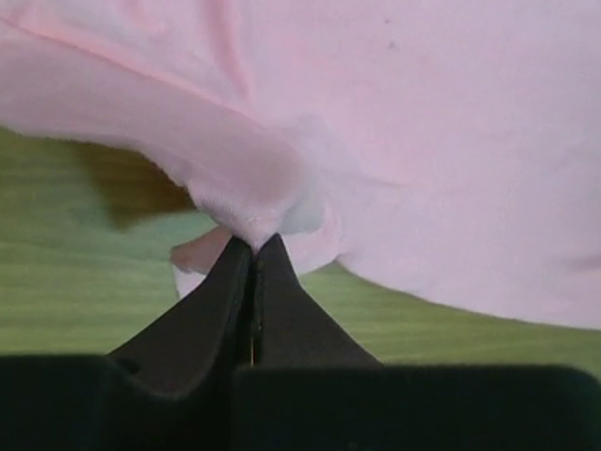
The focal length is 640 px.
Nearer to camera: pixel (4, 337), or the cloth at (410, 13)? Pixel (4, 337)
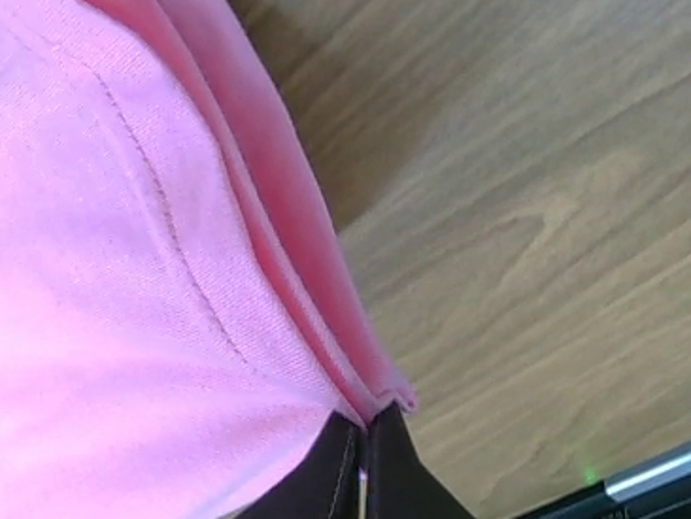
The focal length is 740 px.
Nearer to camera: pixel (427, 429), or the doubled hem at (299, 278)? The doubled hem at (299, 278)
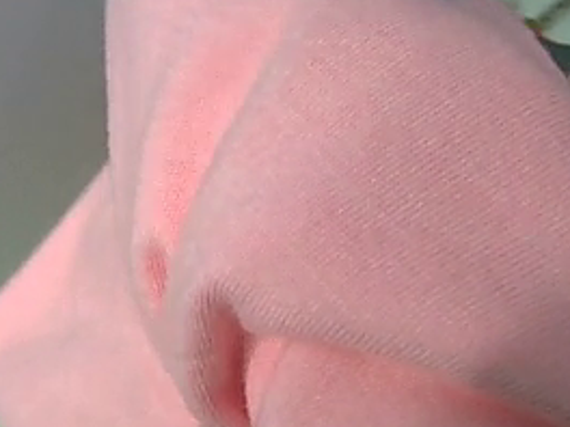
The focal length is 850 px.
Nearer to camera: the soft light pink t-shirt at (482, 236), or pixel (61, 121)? The soft light pink t-shirt at (482, 236)
